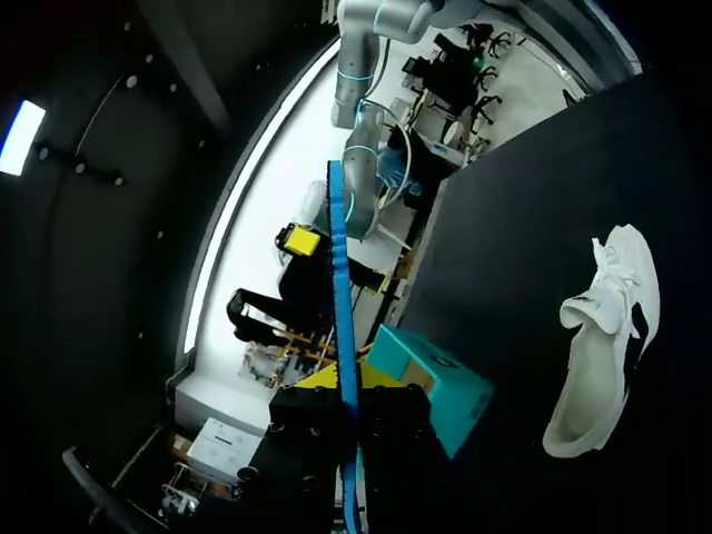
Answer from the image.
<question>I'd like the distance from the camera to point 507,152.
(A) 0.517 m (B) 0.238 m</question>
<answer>A</answer>
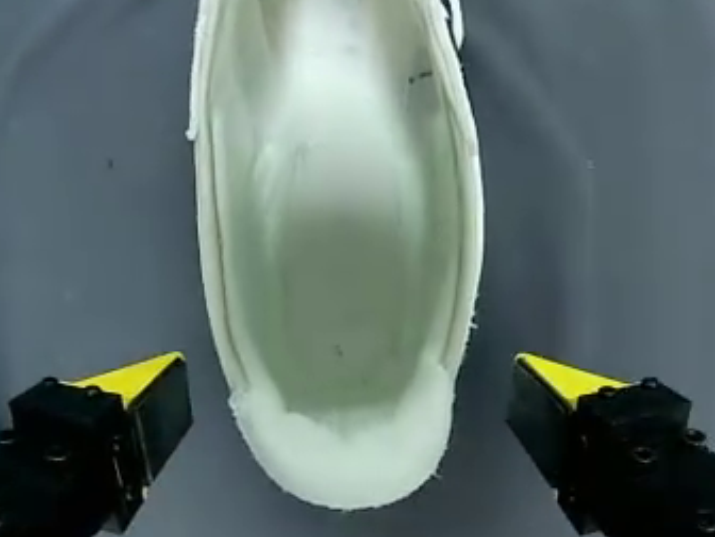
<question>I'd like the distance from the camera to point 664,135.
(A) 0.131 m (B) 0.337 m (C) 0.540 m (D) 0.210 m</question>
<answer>D</answer>
